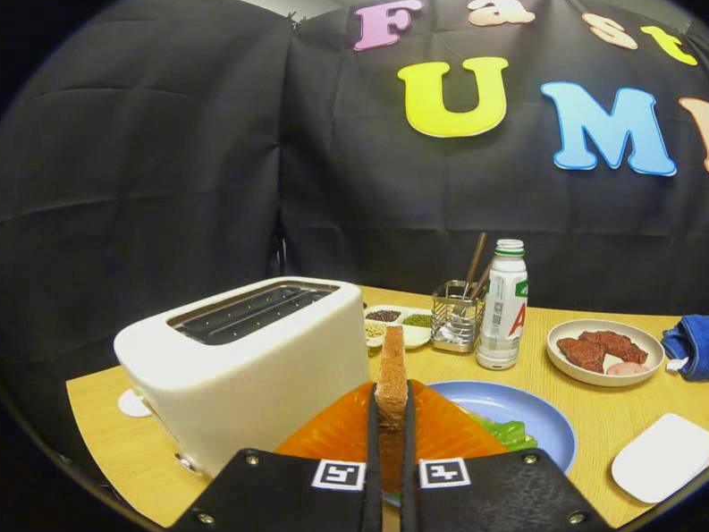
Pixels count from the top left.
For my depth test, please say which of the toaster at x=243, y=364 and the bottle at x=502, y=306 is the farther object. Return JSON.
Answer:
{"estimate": "bottle"}
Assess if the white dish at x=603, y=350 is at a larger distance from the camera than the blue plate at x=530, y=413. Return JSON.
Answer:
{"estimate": true}
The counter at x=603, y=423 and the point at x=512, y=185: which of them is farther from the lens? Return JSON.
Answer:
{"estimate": "point at x=512, y=185"}
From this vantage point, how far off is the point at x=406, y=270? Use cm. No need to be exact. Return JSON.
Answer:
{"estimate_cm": 80}
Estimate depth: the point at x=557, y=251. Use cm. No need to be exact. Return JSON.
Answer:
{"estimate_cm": 58}
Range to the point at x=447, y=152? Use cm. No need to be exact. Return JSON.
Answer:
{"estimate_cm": 68}
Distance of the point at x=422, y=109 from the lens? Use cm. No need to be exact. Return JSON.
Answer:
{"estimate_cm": 69}
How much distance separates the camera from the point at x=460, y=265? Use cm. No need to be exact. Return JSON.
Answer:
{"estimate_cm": 72}
